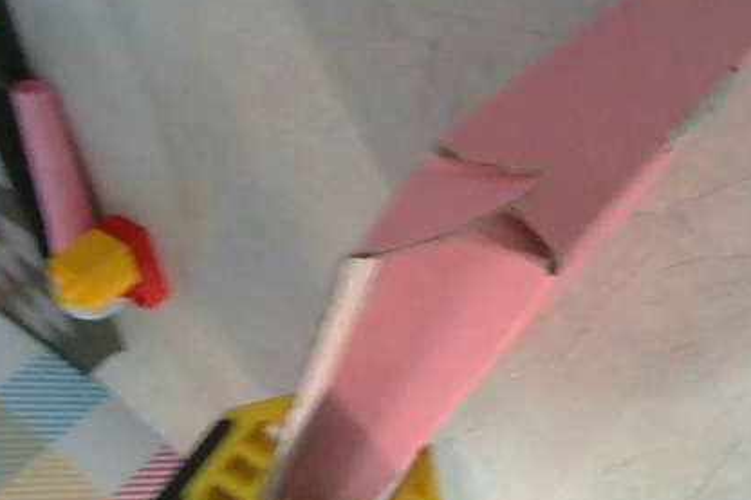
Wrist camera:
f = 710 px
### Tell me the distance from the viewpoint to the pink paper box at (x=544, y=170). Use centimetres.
11.4 cm, roughly.

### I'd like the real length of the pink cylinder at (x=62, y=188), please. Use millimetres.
107 mm end to end.

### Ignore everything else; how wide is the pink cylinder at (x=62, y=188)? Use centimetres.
About 3.0 cm across.

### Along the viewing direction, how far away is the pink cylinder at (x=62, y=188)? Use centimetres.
46.5 cm or so.

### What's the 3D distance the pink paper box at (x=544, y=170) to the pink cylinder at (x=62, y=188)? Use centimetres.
Somewhere around 43.5 cm.

